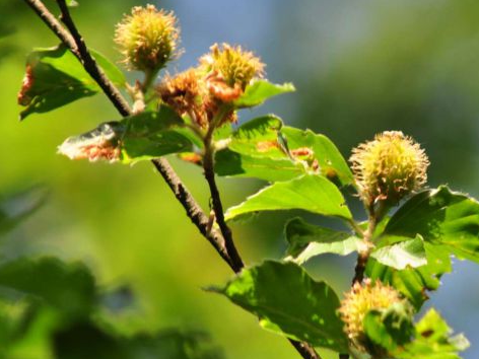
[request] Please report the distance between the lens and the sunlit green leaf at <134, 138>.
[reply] 47.1 centimeters
